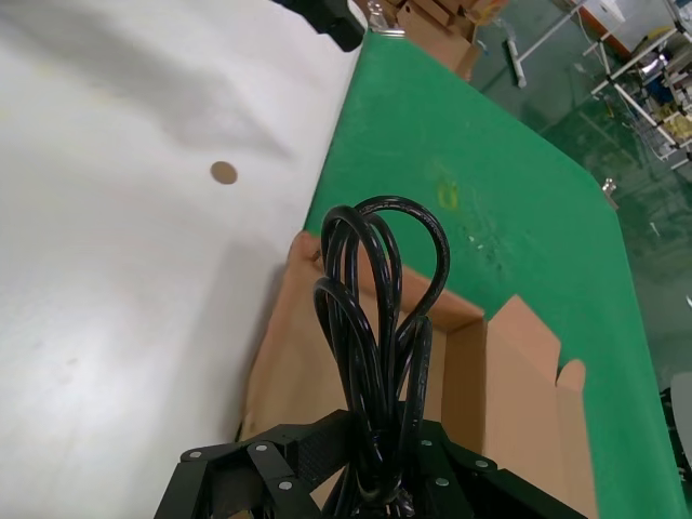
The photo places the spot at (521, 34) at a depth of one hundred forty-five inches.
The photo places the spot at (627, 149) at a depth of one hundred fifty inches.
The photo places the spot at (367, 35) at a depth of twenty-six inches.
